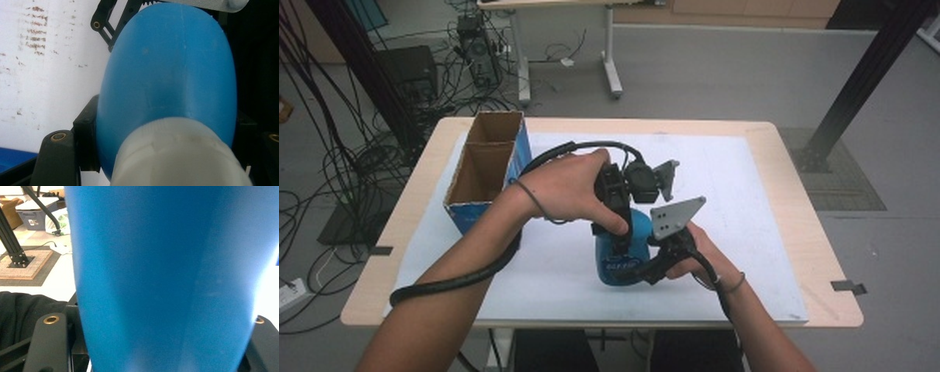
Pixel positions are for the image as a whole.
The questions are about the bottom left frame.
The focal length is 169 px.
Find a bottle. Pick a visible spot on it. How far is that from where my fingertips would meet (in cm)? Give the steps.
Where the fingertips would meet: pixel (140, 291), depth ≈ 11.2 cm
Bottle: pixel (169, 275), depth ≈ 4.4 cm
Ahead = object depth - fingertip depth = 4.4 - 11.2 = -6.8 cm
Right of the fingertips ≈ 0.2 cm
Down from the fingertips ≈ -0.9 cm
Straight-line distance = √(ahead² + right² + down²) = √((-6.8)² + 0.2² + (-0.9)²) = 6.9 cm
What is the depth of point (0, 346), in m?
0.28
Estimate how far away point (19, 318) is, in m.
0.31
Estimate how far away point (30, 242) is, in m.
1.92
